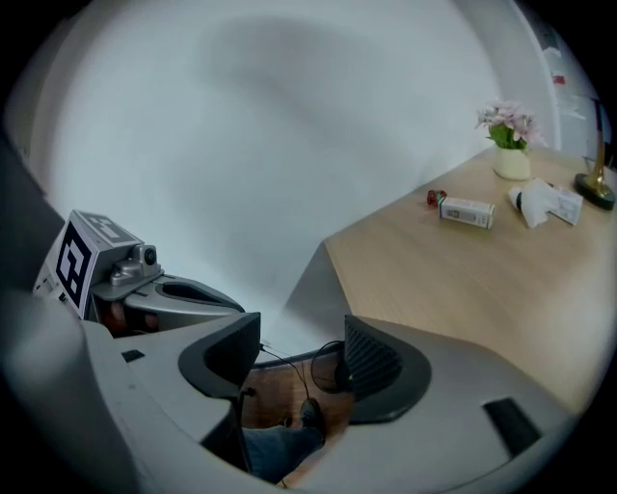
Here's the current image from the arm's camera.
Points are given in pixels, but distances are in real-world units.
distance from the point at <268, 315> to the point at <393, 159> = 701 mm
the point at <238, 155> to the point at <355, 253> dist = 357 mm
measured depth of the point at <387, 180> = 351 mm
